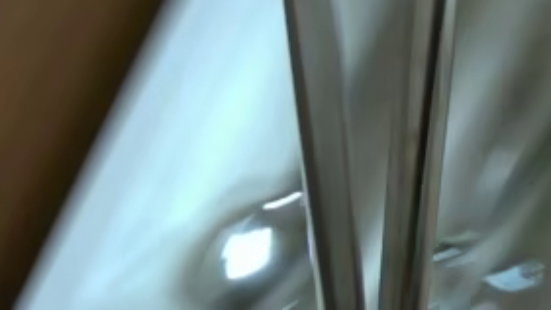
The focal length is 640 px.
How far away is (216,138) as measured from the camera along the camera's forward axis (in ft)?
1.03

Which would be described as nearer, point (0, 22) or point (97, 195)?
point (97, 195)

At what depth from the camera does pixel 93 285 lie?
11.01 inches

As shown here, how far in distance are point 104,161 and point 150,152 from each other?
1.8cm

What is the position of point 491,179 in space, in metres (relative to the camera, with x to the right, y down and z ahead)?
(0.103, 0.011, 0.293)

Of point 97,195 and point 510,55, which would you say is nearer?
point 97,195

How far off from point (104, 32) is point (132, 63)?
0.064 ft

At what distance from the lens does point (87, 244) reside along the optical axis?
27.2 centimetres

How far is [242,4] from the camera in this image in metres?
0.30

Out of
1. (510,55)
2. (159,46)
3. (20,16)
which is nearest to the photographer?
(159,46)

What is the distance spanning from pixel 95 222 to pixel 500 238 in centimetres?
18.1

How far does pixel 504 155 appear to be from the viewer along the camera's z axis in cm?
29.2

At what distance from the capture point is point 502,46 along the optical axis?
294mm

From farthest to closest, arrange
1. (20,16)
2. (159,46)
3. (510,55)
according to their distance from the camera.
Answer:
(20,16), (510,55), (159,46)

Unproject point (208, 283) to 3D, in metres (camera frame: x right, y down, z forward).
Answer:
(-0.031, 0.062, 0.313)

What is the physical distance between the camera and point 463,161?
0.967ft

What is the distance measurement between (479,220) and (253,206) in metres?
0.11

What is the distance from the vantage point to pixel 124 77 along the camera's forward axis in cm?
32.4

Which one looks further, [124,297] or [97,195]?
[124,297]

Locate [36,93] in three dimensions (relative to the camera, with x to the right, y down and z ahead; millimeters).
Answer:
(-112, -28, 330)

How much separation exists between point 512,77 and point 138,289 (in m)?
0.21

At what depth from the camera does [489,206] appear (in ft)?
0.96

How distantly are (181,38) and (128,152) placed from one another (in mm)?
50
